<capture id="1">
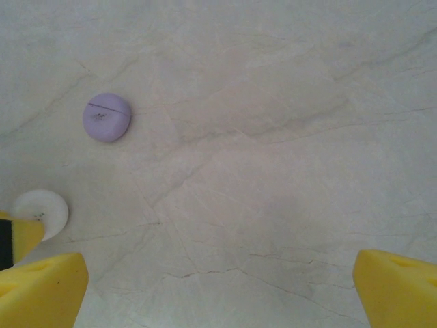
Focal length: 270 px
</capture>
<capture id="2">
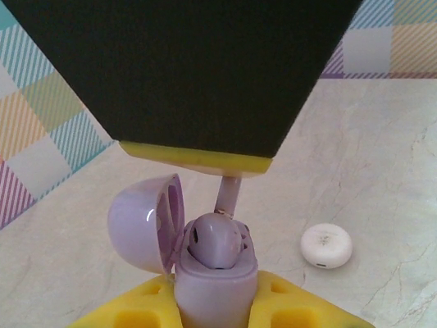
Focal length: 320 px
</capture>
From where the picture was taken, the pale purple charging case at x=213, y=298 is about 7cm away.
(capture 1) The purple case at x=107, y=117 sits 26cm from the camera.
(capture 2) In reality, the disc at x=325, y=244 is 5cm wide.
